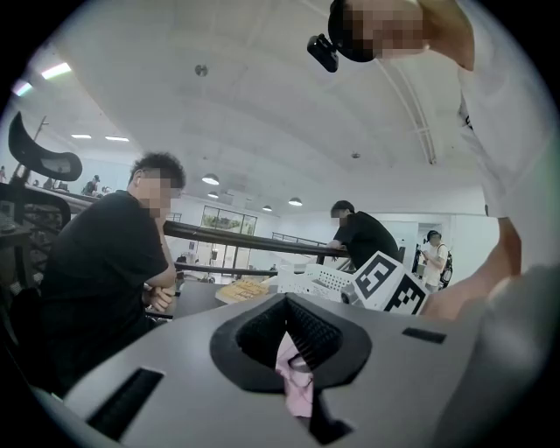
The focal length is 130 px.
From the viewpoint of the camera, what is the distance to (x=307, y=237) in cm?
573.3

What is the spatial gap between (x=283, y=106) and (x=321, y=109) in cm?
79.6

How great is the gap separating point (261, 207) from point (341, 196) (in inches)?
167.92

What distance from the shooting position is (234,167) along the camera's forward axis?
15.814 feet

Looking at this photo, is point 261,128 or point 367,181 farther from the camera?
point 367,181

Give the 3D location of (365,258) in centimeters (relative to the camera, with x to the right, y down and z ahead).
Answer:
(68.7, 27.5, 96.5)

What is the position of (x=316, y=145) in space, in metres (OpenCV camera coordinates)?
(0.941, -2.172, 3.219)

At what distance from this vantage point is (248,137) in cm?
330.6

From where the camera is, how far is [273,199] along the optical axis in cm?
699.4

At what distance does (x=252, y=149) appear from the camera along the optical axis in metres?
3.764

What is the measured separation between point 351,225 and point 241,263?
24.681ft

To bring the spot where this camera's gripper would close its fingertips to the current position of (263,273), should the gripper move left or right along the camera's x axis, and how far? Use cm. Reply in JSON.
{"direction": "left", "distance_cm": 12.6}

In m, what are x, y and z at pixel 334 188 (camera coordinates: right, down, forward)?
(1.923, -1.336, 4.518)

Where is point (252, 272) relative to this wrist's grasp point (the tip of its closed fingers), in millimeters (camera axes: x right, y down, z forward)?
(-197, 253, 704)

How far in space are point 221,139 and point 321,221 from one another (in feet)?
15.039

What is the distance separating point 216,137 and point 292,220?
16.021ft

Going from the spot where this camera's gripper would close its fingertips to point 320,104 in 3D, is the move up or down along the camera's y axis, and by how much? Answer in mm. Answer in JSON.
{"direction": "up", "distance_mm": 2406}

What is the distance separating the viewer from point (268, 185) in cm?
595.9

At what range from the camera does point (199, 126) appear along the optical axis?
283.6 cm

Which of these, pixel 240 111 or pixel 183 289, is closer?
pixel 183 289

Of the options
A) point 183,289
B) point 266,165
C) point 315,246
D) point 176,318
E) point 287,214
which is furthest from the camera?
point 287,214

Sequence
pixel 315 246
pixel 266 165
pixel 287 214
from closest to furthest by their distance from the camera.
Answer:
pixel 315 246 < pixel 266 165 < pixel 287 214

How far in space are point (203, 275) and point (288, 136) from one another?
6994 mm

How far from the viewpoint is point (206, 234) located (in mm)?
650

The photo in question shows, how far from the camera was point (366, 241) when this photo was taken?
97.6 centimetres

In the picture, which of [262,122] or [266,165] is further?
[266,165]

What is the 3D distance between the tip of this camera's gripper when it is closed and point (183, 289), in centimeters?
59.8
